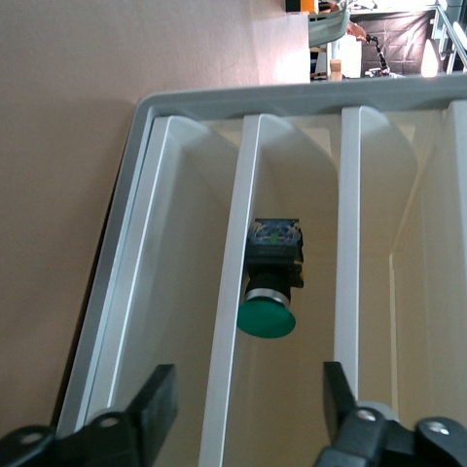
How far forward of the tool tip is the green-capped button located at x=269, y=291, along the tool axis? Use millimeters.
Answer:
59 mm
My fingers vs the green-capped button located at x=269, y=291: how far apart, left to right? Use millimeters.
Answer:
7 mm to the right
In the gripper frame, how far must I translate up or down so I'm aligned with the green-capped button located at x=269, y=291? Use millimeters.
Answer:
26 mm up
